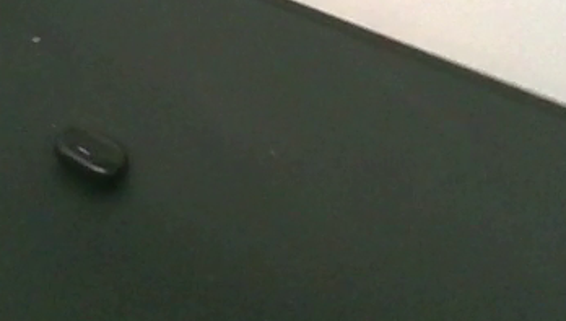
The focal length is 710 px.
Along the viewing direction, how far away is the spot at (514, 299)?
54.2 cm
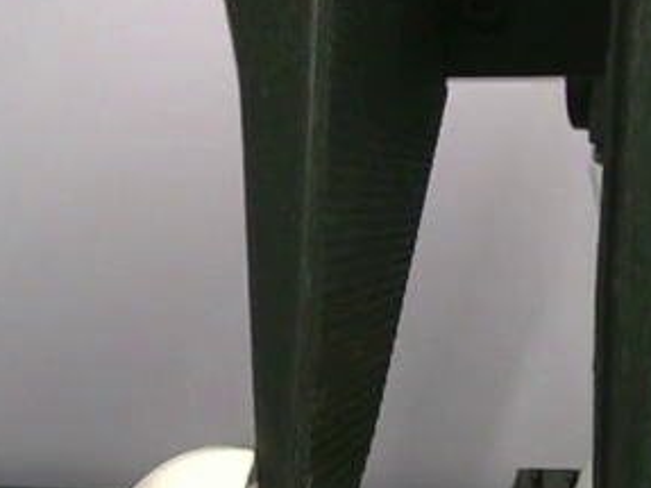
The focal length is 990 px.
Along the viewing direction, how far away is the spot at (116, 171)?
80.5 cm
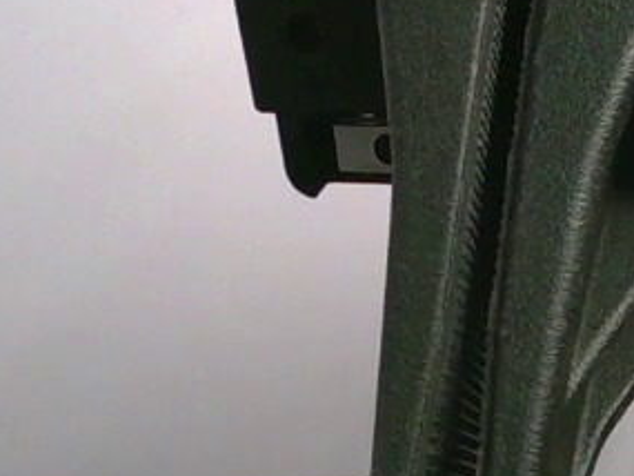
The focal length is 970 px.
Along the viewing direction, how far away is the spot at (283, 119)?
15.9 cm
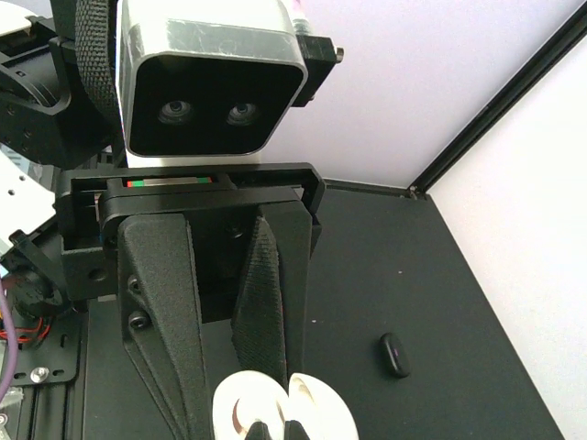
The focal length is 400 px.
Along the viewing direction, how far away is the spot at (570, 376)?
67.8 cm
